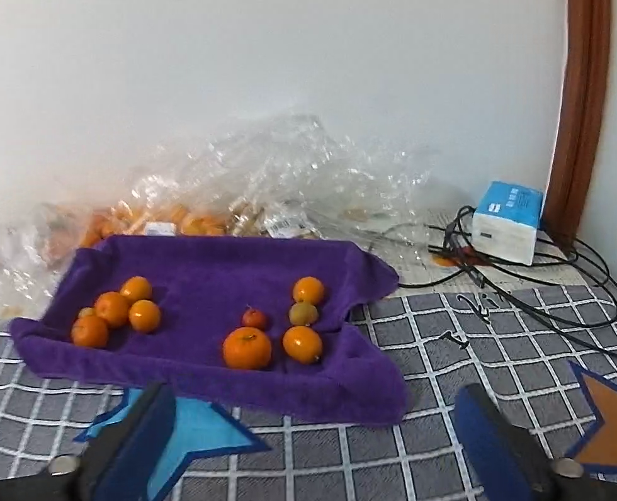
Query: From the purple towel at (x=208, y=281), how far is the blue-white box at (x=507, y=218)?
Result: I get 379 mm.
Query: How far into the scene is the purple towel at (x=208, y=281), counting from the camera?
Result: I'd estimate 449 mm.
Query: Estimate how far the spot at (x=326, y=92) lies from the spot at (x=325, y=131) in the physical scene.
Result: Best guess: 60 mm.
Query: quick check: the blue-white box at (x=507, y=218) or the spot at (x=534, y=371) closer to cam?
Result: The spot at (x=534, y=371), by the look of it.
